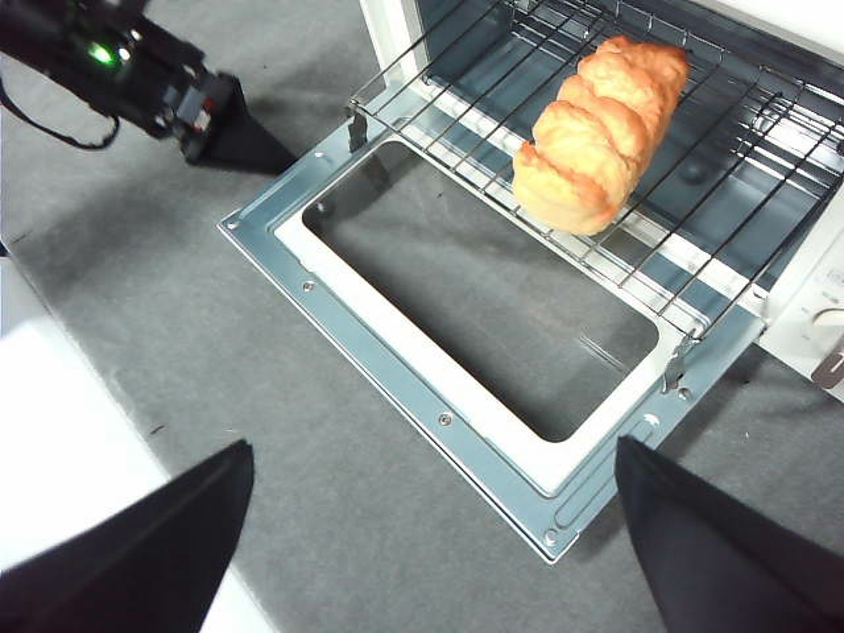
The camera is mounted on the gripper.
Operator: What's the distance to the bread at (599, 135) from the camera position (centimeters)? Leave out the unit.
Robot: 27.4
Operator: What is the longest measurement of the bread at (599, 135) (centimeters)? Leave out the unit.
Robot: 10.4
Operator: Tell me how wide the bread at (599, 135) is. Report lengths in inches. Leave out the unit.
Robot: 2.1
